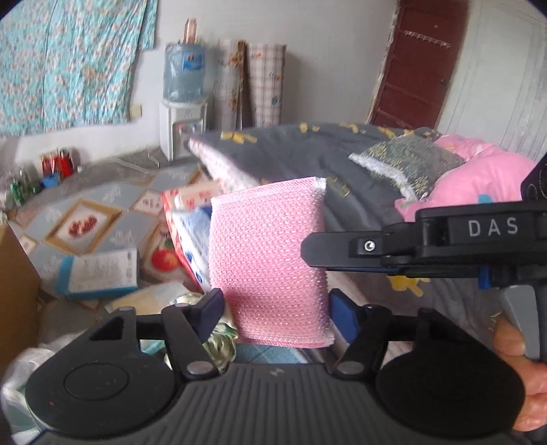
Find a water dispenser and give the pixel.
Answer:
(186, 107)

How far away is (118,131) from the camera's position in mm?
1293

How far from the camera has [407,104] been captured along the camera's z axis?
6.610 ft

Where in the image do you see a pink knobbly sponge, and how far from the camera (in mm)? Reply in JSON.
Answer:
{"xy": [266, 259], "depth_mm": 141}

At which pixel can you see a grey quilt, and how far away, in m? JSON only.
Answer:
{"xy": [308, 154], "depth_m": 0.530}

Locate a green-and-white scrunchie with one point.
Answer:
[219,339]

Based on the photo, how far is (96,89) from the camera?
1028 mm

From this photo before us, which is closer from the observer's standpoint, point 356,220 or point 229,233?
point 229,233

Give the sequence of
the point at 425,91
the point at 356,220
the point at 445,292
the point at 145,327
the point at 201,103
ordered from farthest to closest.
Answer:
the point at 425,91
the point at 201,103
the point at 356,220
the point at 445,292
the point at 145,327

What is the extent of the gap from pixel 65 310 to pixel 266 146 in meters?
0.463

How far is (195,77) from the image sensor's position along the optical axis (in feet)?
3.879

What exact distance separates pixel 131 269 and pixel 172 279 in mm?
56

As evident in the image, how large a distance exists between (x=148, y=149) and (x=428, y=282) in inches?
67.56

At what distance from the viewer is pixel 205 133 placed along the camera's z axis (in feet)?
1.672

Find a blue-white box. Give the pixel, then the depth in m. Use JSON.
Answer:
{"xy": [99, 274], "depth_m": 0.264}

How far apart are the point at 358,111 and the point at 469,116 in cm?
112.6

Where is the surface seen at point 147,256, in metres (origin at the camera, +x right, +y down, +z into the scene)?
(-0.182, 0.034, 0.328)

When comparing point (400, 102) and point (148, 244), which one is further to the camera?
point (400, 102)

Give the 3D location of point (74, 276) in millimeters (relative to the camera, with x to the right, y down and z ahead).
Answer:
(-262, 57, 250)

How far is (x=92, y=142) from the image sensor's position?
1.222 meters

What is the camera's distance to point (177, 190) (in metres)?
0.370

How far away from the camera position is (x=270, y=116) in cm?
161.6
